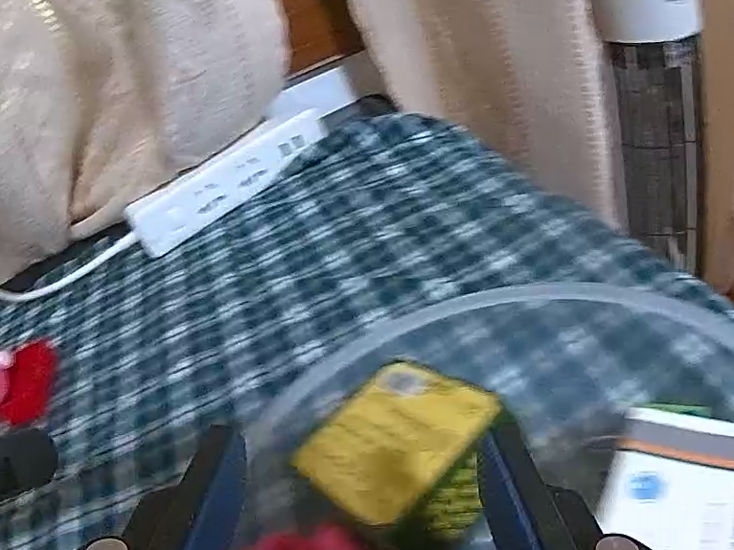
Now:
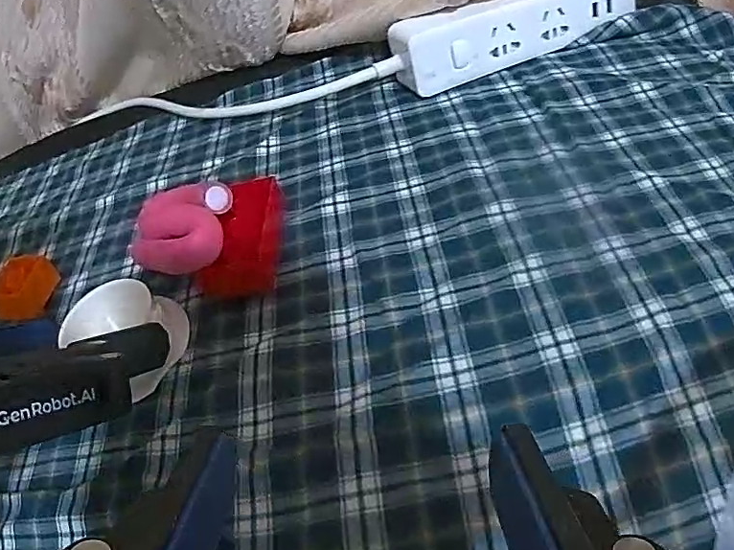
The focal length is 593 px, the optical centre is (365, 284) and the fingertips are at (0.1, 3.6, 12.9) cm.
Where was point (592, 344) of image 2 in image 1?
[203, 410]
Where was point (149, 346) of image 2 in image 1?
out of view
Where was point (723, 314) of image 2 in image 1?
[297, 369]
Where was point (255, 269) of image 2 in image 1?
[29, 403]
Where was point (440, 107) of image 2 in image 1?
[165, 263]
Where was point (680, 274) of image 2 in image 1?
[276, 348]
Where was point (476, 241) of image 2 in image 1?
[157, 358]
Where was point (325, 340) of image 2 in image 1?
[65, 439]
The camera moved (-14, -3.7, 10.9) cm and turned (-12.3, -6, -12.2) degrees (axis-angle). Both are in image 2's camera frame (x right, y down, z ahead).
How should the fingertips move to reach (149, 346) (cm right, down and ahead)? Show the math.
In image 1: out of view, so can't triangulate
Depth by eye ≈ 22.5 cm
Right of the camera ≈ -8.6 cm
Down from the camera ≈ 2.5 cm
From the fingertips = (right, down, depth) - fingertips = (-8.6, 2.5, 22.5) - (0.1, 3.6, 12.9) = (-8.7, -1.1, 9.6) cm
Would the fingertips close on that exact spot? no
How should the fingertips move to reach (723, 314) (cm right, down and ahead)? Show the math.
In image 1: (297, 369)
Lens distortion: too large to triangulate
Depth by eye ≈ 19.5 cm
Right of the camera ≈ 13.6 cm
Down from the camera ≈ 1.1 cm
From the fingertips = (right, down, depth) - fingertips = (13.6, 1.1, 19.5) - (0.1, 3.6, 12.9) = (13.5, -2.5, 6.6) cm
Would the fingertips close on that exact spot? no
